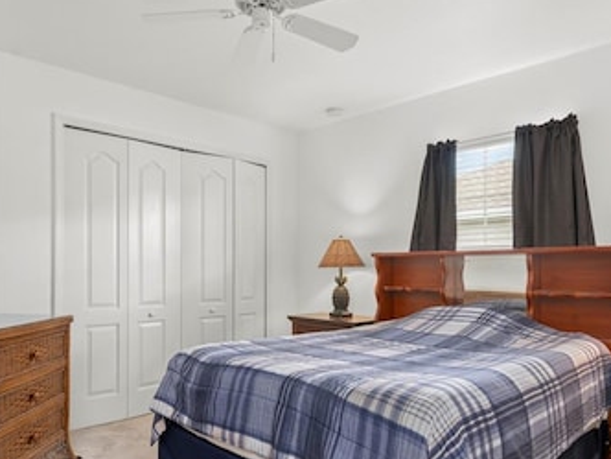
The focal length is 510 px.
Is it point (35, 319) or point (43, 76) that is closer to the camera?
point (35, 319)

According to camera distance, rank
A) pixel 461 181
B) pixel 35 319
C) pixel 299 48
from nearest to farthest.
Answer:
pixel 35 319
pixel 299 48
pixel 461 181

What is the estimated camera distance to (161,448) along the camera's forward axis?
8.33 ft

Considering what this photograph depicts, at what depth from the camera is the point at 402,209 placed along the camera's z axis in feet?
14.6

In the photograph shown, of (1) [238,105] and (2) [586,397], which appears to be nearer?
(2) [586,397]

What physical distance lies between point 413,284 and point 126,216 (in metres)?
2.34

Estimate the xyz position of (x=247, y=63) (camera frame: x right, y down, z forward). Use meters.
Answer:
(-0.39, -1.07, 3.38)

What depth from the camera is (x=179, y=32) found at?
311cm

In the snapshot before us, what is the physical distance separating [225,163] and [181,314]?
1430 mm

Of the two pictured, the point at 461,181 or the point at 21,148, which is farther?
the point at 461,181

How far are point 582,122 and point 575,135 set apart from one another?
10 cm

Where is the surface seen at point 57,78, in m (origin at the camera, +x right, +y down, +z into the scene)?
(-1.77, -1.06, 3.62)

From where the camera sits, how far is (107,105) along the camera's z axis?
388 centimetres

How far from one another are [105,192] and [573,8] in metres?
3.24

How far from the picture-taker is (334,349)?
8.67ft

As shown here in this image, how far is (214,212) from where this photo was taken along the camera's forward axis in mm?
4559

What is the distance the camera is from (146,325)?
4015mm

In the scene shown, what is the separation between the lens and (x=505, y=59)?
3.58 metres

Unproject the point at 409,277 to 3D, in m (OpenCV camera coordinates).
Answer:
(0.83, 0.40, 4.14)

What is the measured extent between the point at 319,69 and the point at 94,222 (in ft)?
6.55

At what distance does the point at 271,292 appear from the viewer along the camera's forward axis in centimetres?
500

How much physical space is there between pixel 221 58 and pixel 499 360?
255cm

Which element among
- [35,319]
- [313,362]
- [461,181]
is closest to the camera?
[313,362]
